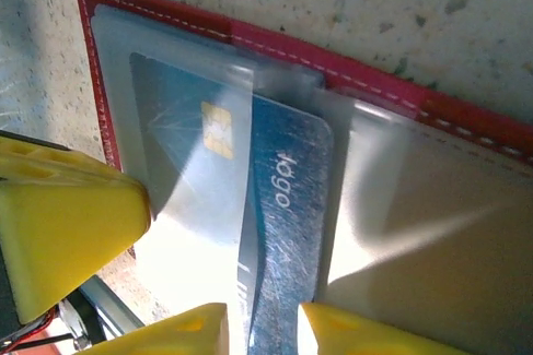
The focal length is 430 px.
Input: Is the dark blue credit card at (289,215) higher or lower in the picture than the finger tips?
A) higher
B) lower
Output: A)
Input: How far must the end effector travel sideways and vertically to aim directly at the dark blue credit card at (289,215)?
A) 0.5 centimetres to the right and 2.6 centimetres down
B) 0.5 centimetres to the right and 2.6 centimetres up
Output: B)
